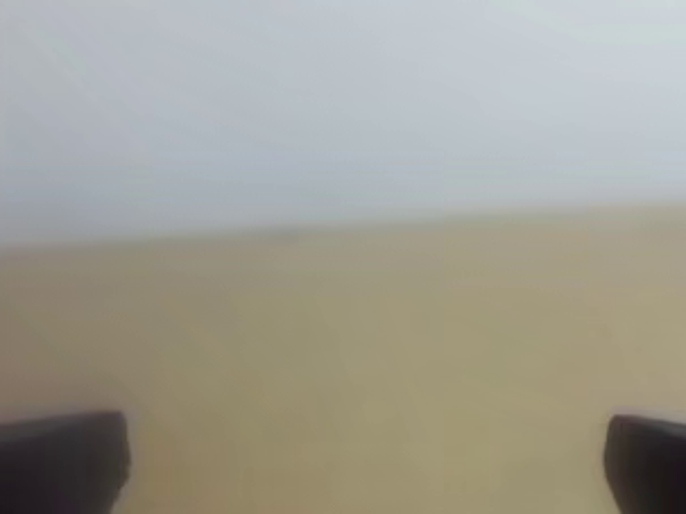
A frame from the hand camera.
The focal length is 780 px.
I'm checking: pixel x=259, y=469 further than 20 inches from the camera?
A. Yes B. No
B
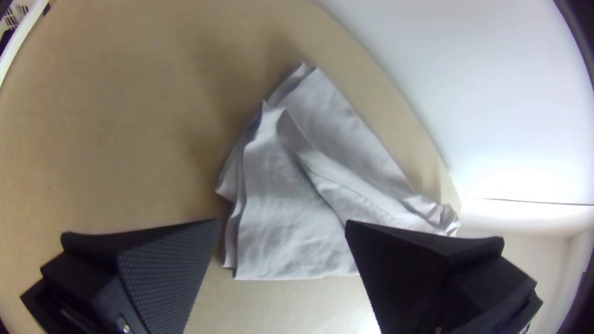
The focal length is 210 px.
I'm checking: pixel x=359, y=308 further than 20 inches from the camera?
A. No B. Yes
A
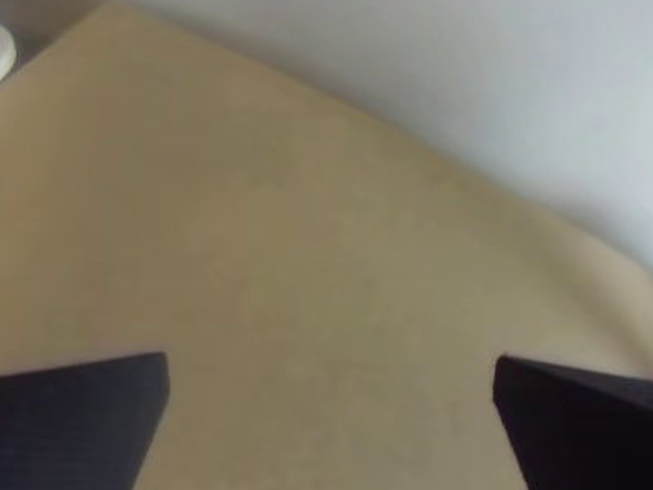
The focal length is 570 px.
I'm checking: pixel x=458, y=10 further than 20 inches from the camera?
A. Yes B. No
A
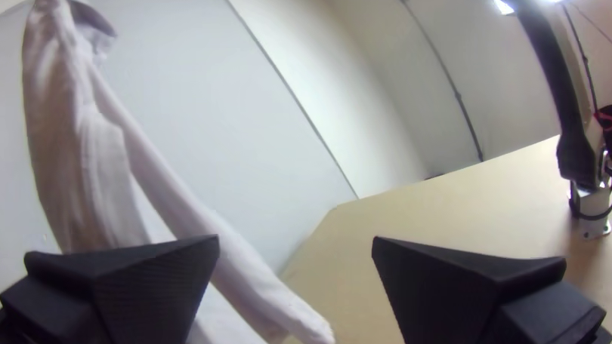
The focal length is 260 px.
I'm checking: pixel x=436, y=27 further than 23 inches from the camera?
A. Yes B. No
A
